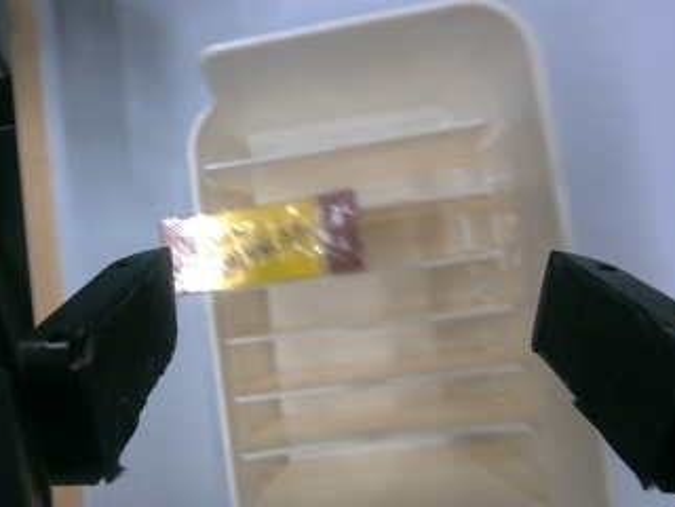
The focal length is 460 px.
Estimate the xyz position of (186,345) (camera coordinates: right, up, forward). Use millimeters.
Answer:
(-87, -53, 260)

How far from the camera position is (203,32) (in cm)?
26.8

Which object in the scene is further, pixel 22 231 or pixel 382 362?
pixel 22 231

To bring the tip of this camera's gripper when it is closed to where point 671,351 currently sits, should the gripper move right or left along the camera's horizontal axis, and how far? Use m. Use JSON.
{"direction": "right", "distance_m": 0.045}

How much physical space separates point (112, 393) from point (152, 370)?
0.046 ft

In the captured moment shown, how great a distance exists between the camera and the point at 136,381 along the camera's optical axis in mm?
75

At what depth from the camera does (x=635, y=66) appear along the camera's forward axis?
25.5 centimetres

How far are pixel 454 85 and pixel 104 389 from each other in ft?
0.65

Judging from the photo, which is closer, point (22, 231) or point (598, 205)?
point (598, 205)

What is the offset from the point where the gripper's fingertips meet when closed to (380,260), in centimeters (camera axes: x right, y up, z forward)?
(2.2, 0.2, 14.2)

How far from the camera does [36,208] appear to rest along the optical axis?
27.4 centimetres

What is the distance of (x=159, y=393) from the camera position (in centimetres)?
26.0

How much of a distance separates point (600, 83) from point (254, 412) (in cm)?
25.3

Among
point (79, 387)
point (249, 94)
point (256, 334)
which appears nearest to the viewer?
point (79, 387)

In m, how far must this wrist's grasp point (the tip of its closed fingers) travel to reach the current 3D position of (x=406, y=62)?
0.13

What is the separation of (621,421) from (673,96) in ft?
0.81

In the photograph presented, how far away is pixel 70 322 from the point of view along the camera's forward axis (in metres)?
0.07

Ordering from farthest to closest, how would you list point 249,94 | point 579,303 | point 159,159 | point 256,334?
point 159,159
point 256,334
point 249,94
point 579,303

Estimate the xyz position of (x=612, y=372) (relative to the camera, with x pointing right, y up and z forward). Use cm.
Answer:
(4.5, -2.0, 7.8)

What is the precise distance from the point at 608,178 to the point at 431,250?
0.10m

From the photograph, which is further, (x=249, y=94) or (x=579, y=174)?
(x=579, y=174)

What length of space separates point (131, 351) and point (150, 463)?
0.22 metres

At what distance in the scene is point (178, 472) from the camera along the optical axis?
10.13 inches

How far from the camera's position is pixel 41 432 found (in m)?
0.06

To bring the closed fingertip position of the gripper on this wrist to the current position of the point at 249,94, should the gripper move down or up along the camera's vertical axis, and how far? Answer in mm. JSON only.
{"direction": "up", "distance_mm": 79}

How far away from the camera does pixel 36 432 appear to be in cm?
6.3

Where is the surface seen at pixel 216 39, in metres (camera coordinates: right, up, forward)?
(-0.072, 0.127, 0.267)
